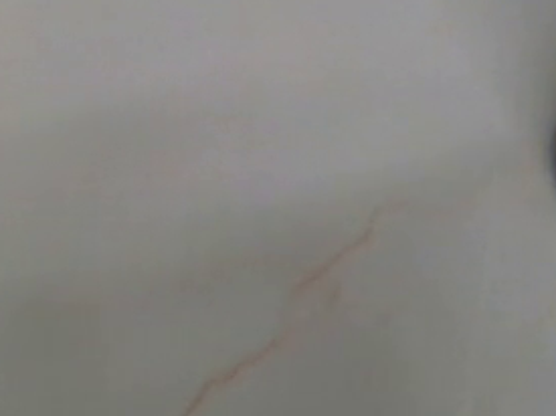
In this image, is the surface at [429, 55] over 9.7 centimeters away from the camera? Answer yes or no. Yes
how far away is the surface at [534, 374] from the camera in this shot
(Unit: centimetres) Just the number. 18.4
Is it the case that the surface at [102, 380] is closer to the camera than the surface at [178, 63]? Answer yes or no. Yes
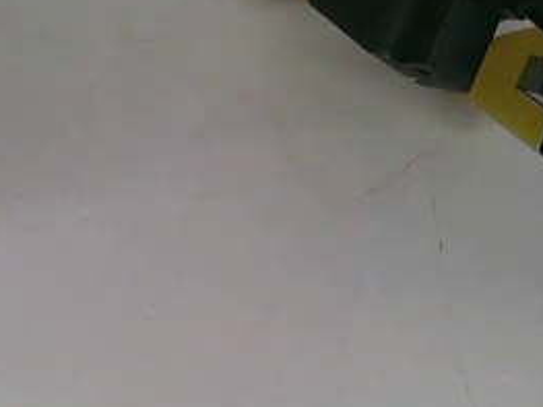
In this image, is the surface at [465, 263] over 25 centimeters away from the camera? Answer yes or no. Yes
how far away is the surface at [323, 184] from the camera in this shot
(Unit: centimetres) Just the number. 27.8
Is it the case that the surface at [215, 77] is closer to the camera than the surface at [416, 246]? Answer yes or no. Yes
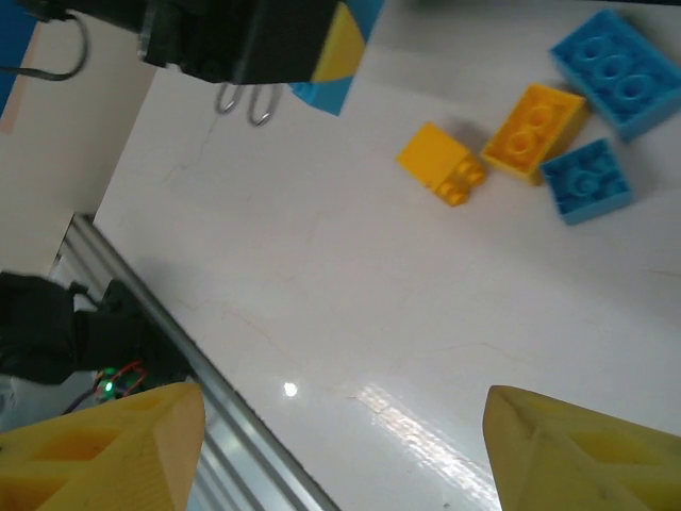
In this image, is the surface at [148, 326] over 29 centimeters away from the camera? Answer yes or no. Yes
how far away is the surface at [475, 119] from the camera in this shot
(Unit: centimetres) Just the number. 27.3
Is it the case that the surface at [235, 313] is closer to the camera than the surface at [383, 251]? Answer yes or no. No
